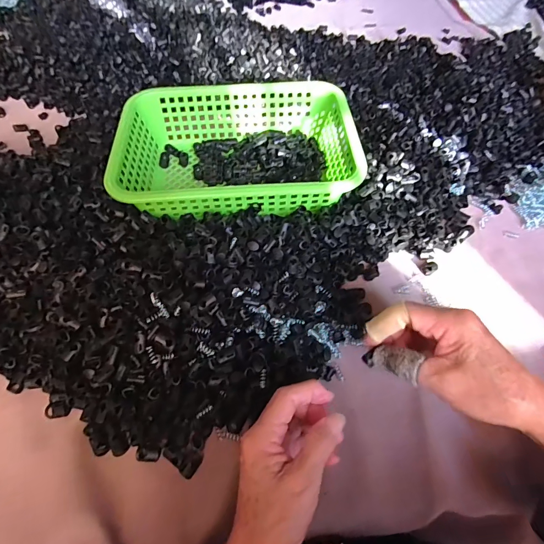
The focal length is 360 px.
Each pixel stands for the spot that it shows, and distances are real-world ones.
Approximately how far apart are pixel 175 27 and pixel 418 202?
20.86 inches

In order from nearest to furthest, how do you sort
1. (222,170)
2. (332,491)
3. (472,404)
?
(472,404) → (332,491) → (222,170)

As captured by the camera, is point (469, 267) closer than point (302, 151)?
Yes

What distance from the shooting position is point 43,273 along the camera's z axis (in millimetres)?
371

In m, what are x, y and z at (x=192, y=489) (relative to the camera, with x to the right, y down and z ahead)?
(-0.068, 0.186, 0.307)

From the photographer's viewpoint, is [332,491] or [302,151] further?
[302,151]

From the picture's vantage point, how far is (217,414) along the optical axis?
33.3 centimetres

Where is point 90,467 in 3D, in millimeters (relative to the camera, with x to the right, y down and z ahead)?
(-157, 168, 309)

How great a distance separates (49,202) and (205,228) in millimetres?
179

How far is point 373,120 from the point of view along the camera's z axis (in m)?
0.58

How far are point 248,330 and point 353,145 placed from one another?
258 mm

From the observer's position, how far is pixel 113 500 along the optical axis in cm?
29.6

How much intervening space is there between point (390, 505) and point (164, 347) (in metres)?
0.24

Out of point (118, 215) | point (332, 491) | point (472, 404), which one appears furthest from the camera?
point (118, 215)

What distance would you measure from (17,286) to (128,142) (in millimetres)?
216

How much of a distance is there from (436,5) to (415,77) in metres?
0.54

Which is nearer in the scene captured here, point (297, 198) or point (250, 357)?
point (250, 357)

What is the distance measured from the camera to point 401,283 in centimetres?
42.7

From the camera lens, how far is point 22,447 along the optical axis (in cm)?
32.1

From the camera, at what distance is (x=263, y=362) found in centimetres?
34.0

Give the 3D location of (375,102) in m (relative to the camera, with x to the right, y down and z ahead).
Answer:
(0.181, -0.296, 0.627)

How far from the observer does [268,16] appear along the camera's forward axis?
908 mm

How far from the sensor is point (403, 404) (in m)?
0.34
